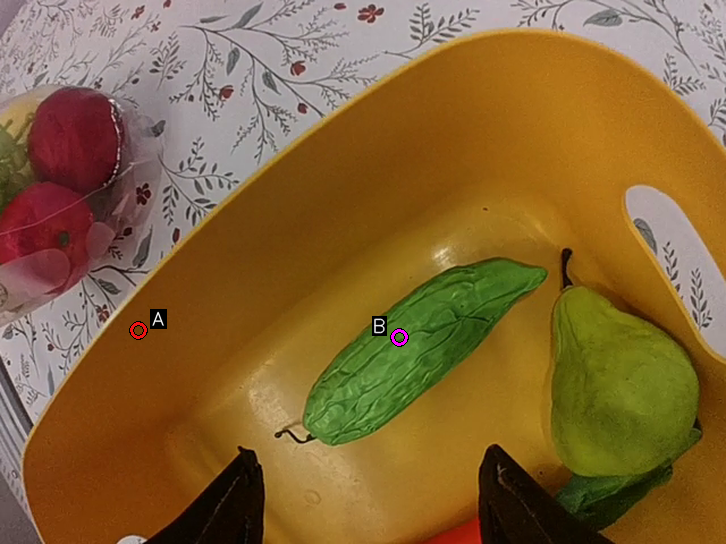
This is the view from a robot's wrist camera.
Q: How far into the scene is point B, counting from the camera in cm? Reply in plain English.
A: Roughly 15.8 cm.
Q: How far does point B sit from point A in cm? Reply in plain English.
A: It comes to 10.1 cm.
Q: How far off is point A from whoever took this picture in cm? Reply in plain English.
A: 11.2 cm.
